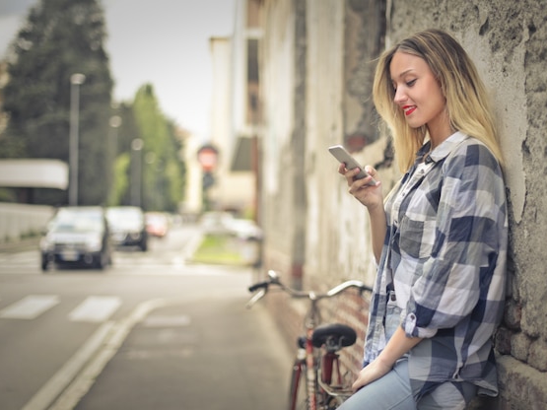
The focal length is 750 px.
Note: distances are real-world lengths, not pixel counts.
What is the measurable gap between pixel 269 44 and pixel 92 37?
66.5ft

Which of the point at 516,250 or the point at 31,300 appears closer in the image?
the point at 516,250

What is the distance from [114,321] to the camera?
11.1 meters

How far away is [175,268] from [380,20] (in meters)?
17.3

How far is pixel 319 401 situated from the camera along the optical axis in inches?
141

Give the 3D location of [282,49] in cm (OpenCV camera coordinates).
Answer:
(13, -224, 1088)

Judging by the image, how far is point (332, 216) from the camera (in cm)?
670

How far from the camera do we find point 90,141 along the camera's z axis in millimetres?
40688

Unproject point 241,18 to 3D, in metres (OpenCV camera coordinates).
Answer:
(-0.77, -4.54, 18.32)

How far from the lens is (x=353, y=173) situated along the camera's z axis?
8.45ft

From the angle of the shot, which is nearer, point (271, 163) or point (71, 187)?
point (271, 163)

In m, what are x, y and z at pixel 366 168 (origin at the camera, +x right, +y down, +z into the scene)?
(0.34, -0.13, 2.74)

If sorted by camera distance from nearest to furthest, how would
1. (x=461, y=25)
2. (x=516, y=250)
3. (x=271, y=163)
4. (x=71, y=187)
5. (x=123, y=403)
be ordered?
(x=516, y=250), (x=461, y=25), (x=123, y=403), (x=271, y=163), (x=71, y=187)

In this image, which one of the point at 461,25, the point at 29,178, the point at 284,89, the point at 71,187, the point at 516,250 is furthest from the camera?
the point at 71,187

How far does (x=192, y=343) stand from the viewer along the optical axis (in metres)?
9.15

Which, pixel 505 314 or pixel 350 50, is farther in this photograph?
pixel 350 50

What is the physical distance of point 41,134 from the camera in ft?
91.8

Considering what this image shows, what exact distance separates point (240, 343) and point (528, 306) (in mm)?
6990

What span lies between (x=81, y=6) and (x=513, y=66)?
93.6 feet

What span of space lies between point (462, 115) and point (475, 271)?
0.54 m

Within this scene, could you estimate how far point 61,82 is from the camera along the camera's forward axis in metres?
30.2

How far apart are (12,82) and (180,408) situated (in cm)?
1201

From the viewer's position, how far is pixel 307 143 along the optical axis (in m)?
8.47
